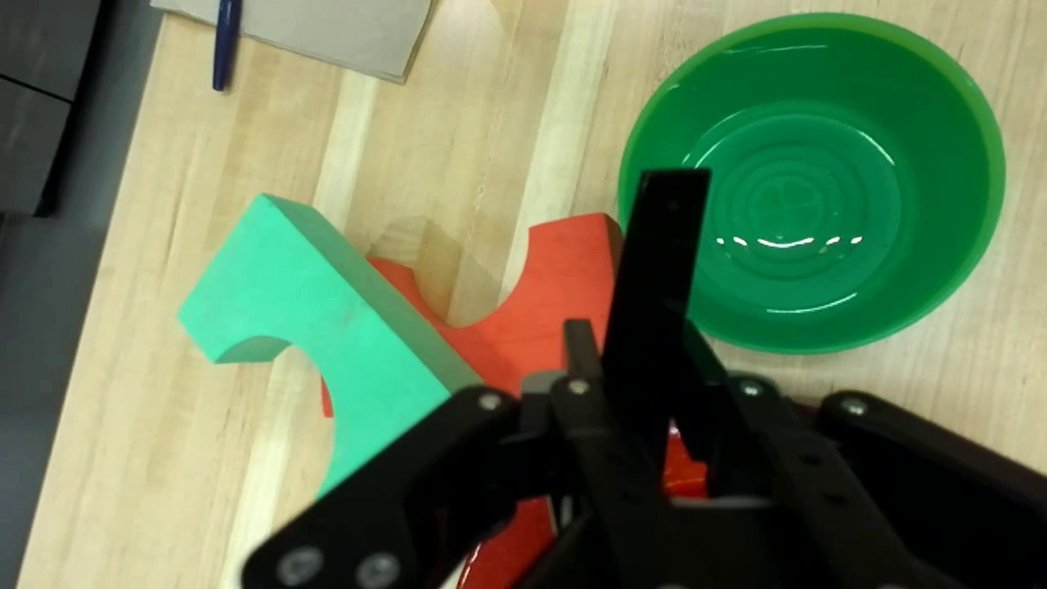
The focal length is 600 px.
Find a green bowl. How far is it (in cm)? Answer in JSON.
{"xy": [806, 184], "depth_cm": 24.6}
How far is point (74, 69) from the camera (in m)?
1.862
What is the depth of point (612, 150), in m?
0.291
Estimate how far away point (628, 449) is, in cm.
9.7
